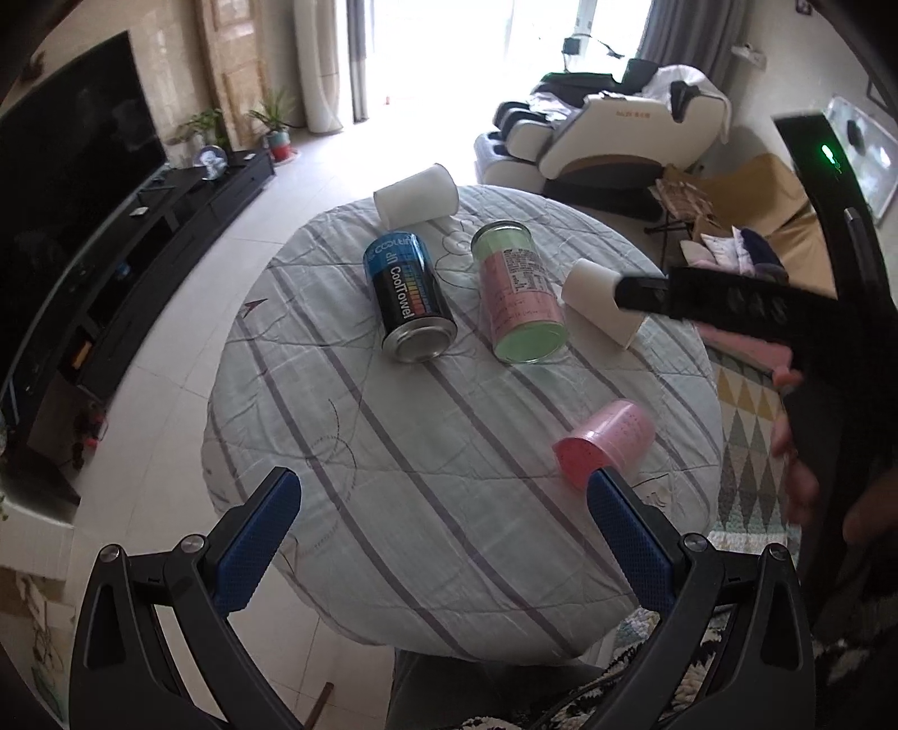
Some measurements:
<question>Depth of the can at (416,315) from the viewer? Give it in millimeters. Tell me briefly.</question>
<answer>Roughly 265 mm from the viewpoint.</answer>
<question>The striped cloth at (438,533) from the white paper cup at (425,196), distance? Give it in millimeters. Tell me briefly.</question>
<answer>approx 350 mm</answer>
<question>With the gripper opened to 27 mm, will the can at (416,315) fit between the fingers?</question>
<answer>no</answer>
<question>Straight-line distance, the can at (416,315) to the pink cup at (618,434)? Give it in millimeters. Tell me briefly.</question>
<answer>About 178 mm.</answer>
